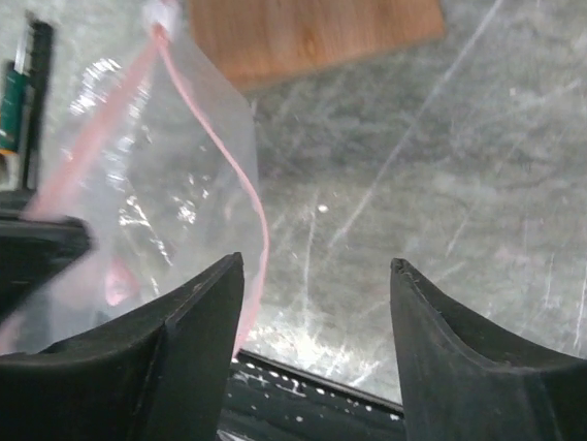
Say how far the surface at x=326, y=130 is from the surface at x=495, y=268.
My estimate is 173 mm.
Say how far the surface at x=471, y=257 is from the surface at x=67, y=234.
My estimate is 264 mm.
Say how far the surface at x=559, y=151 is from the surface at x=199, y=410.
My estimate is 308 mm.
